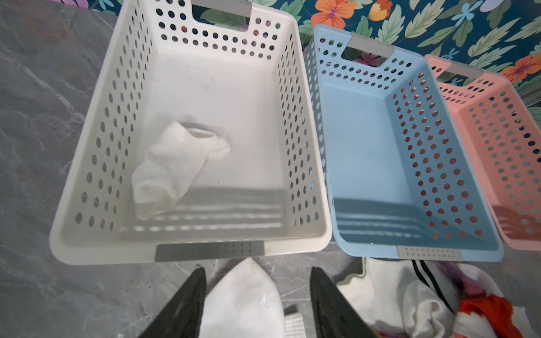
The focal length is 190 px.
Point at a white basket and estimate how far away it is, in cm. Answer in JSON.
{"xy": [252, 208], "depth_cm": 24.2}
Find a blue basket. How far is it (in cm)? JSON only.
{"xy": [408, 204], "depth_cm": 30.3}
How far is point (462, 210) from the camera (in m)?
0.24
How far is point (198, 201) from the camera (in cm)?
22.9
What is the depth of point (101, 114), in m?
0.16
